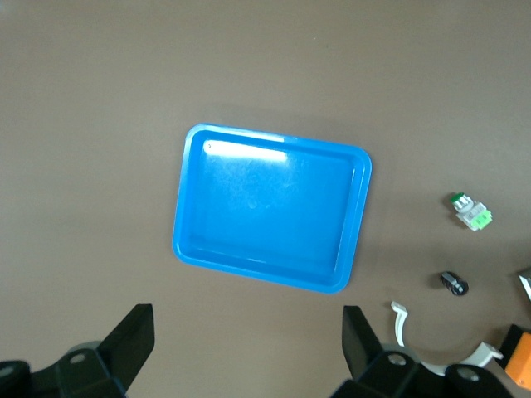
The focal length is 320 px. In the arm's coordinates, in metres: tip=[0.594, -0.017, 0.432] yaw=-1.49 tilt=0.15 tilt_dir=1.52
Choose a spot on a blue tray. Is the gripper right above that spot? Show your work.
Blue tray: pixel (271, 203)
Going straight down, the gripper lands at: (297, 219)
Offset right in the picture ≈ -0.048 m
Offset up in the picture ≈ 0.030 m
Picture right, in the arm's axes = (cos(yaw), sin(yaw)) = (cos(-1.49), sin(-1.49)) = (0.081, -0.997)
Picture up, in the arm's axes = (-sin(yaw), cos(yaw)) = (0.997, 0.081)
Move = offset right × picture right + offset up × picture up = -0.048 × (0.081, -0.997) + 0.030 × (0.997, 0.081) = (0.026, 0.050) m
New position = tip + move = (0.594, -0.017) + (0.026, 0.050) = (0.620, 0.033) m
Length of the move = √(0.026² + 0.050²) = 0.056 m
Lined up (within 0.02 m)? 0.056 ≥ 0.02, so no
